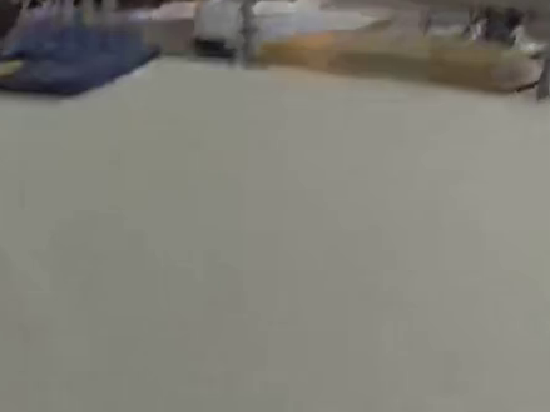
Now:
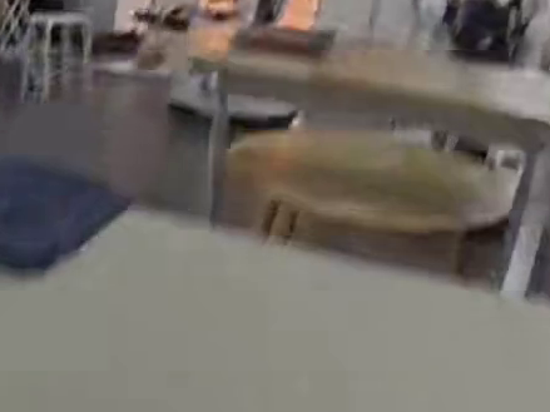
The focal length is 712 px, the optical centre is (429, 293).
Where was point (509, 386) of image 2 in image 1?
[542, 158]
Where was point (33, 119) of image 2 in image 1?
hidden
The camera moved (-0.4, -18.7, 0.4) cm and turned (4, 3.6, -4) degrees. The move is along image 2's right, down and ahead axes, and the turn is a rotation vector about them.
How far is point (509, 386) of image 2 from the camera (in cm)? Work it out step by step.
Match in image 1: (542, 158)
Lens distortion: small
With the camera's turn undone = (542, 158) rotated by (-4, -3.6, 4) degrees = (503, 216)
Parallax in y = 216 - 386 = -170 px
Pixels from centre = 216 - 293 = -77 px
Depth = (focal length · move down - pixels from centre · move ahead) / parallax = (712 · (-18.7) - (-77) · 0.4) / (-170) = (-13314.4 - (-30.8)) / (-170) = -13283.6 / (-170) = 78.1 cm
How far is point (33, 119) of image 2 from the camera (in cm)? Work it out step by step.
Match in image 1: hidden, so can't triangulate
Estimated depth ≈ 313.5 cm
